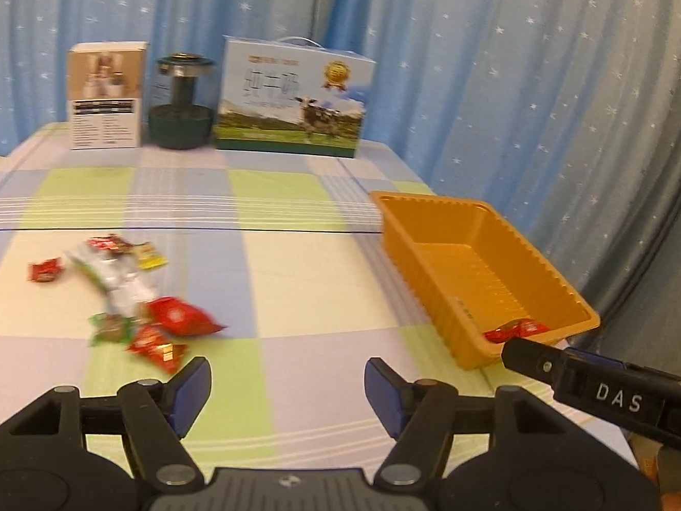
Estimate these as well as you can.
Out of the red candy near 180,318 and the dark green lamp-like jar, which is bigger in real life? the dark green lamp-like jar
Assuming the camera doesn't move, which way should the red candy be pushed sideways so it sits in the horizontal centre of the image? right
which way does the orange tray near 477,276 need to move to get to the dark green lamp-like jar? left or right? left
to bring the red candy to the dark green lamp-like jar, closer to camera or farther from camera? farther
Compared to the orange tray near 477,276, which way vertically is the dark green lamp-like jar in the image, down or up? up
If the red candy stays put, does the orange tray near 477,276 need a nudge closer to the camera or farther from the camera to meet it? closer
